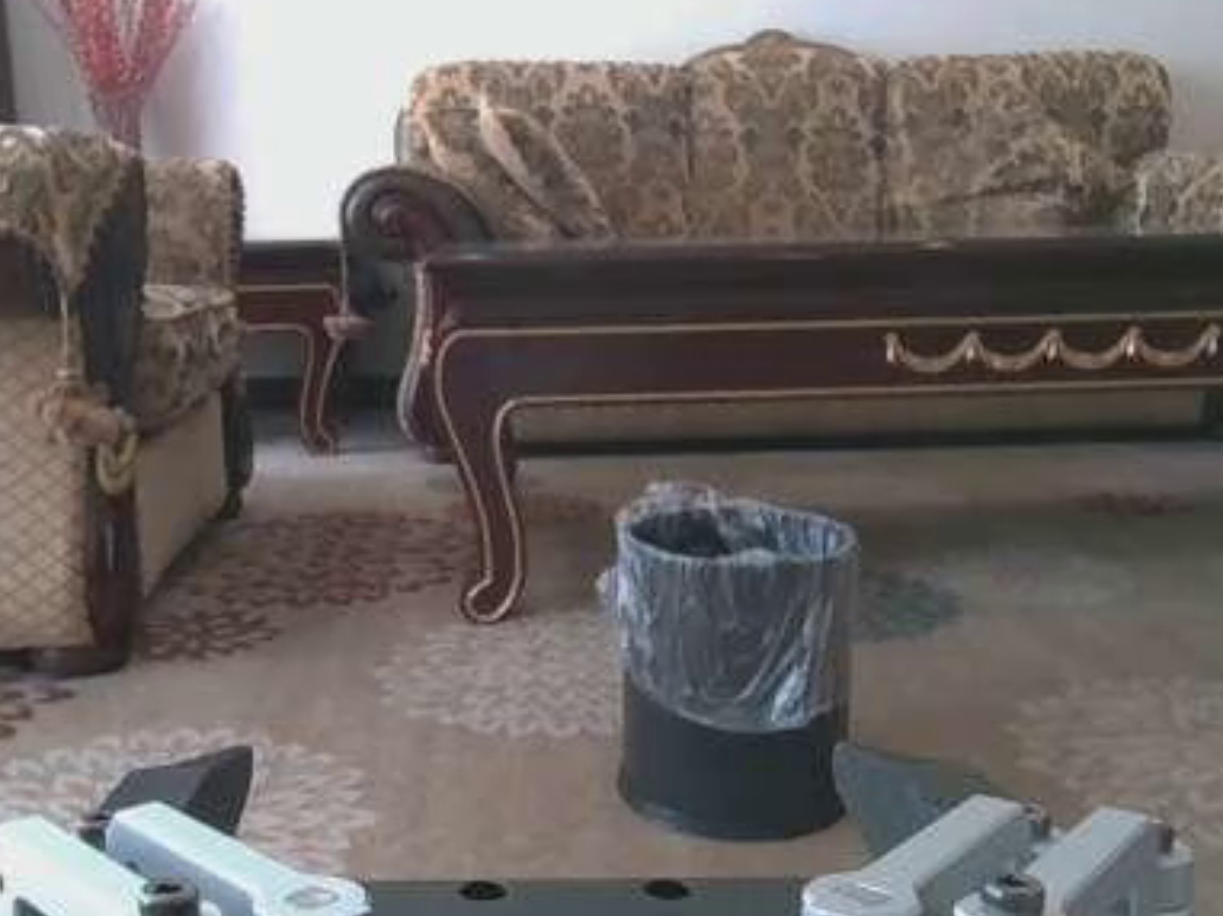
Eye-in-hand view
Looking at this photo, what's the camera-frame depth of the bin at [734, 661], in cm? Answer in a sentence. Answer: From the lens, the bin at [734, 661] is about 109.6cm away.
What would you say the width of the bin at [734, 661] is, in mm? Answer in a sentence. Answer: The breadth of the bin at [734, 661] is about 205mm.
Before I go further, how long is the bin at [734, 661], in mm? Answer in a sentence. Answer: Judging from the image, the bin at [734, 661] is about 338mm long.
